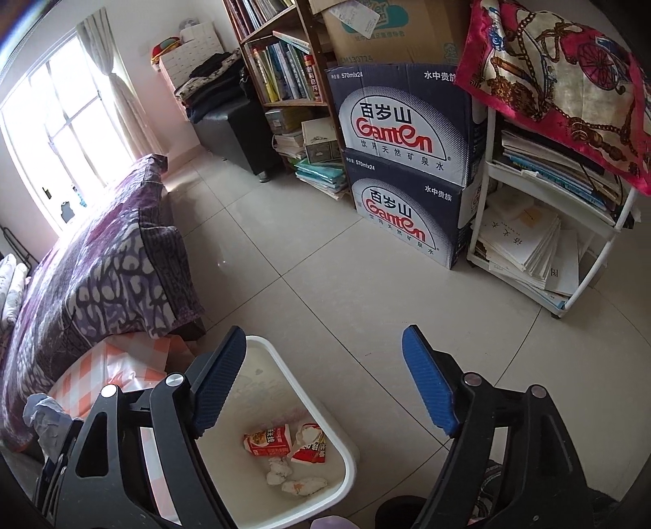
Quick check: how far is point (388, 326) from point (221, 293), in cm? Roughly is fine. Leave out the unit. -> 50
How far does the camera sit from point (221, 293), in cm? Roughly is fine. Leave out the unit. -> 73
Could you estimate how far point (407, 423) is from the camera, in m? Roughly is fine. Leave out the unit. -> 0.39
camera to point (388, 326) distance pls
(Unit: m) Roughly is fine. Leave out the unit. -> 0.54
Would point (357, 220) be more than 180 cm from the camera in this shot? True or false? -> False.
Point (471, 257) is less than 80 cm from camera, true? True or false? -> True.
